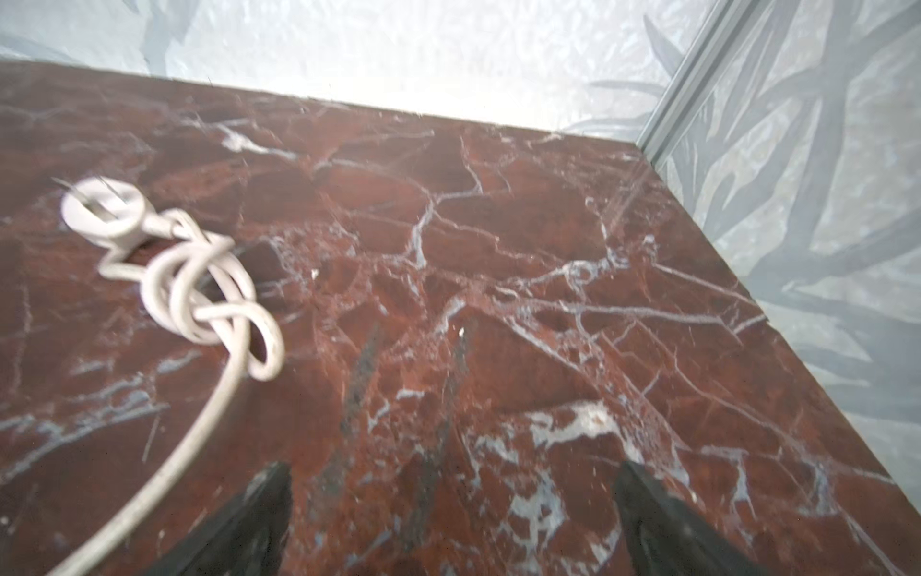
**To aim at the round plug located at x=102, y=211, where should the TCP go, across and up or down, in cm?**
19.2 cm left, then 4.3 cm up.

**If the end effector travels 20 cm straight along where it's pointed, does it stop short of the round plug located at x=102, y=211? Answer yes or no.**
No.

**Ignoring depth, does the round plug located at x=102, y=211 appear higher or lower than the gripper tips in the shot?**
Higher.

